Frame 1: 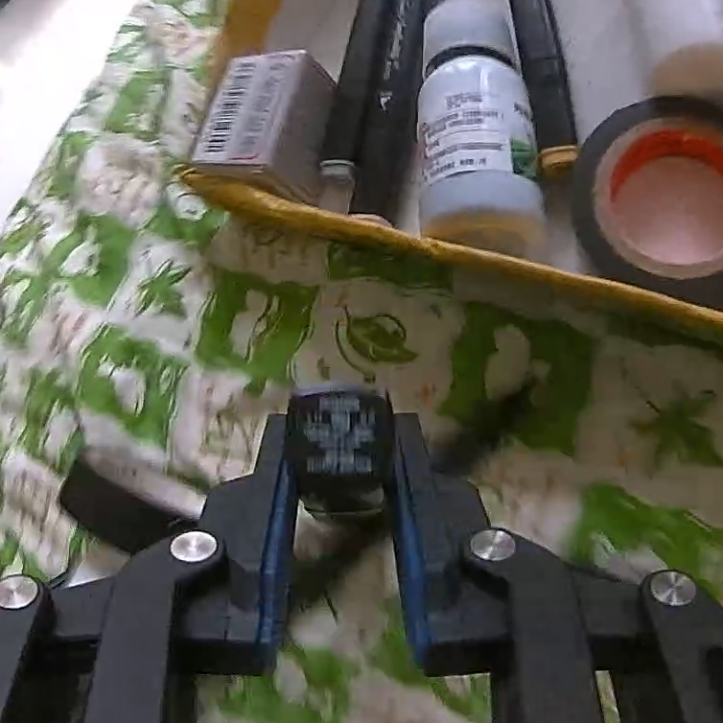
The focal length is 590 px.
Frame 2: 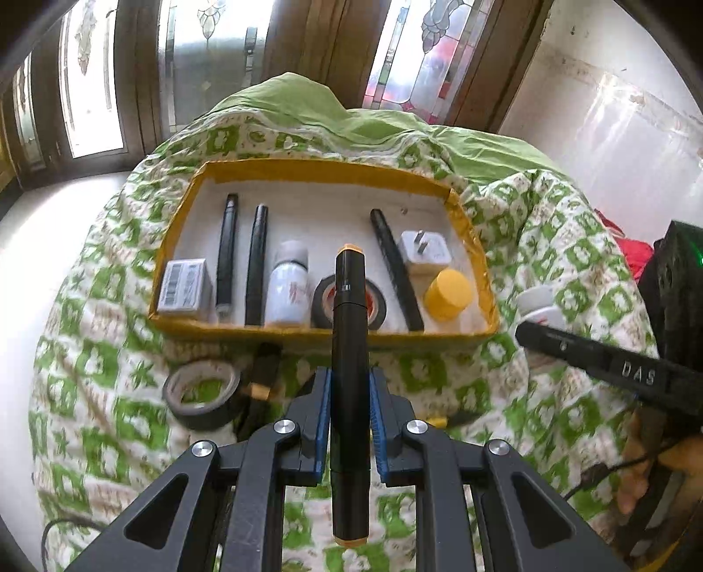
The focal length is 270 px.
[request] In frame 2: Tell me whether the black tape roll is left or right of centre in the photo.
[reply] left
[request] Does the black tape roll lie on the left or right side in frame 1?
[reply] right
